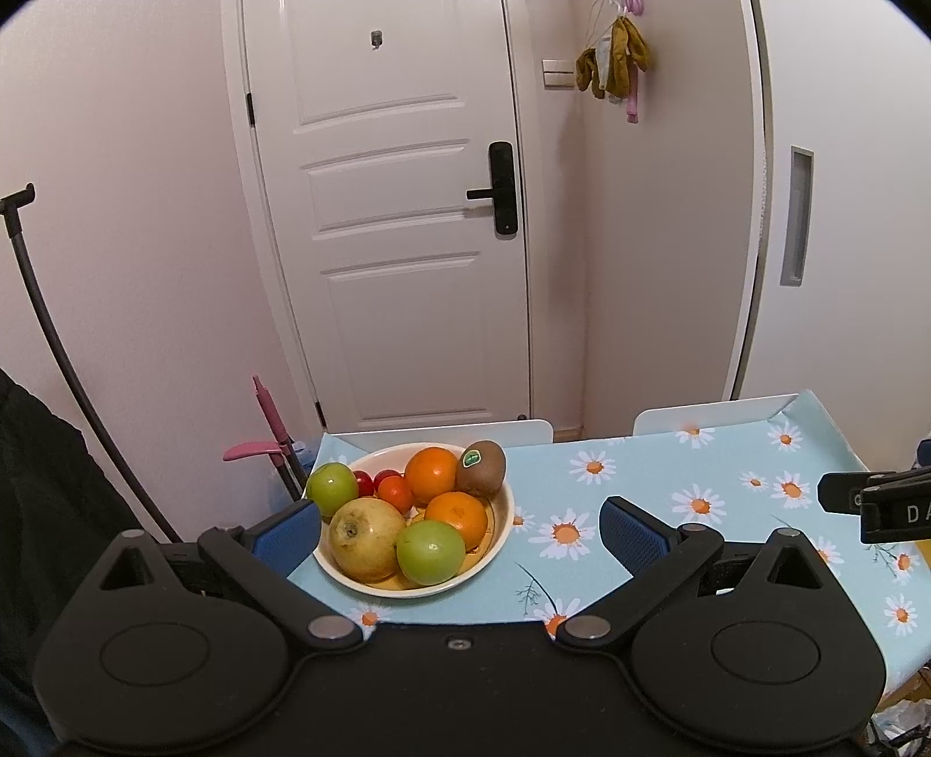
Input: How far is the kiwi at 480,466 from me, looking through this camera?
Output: 40.6 cm
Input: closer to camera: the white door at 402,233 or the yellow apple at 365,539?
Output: the yellow apple
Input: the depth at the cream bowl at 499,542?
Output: 36.5 cm
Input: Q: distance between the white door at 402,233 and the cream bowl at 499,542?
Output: 106.9 cm
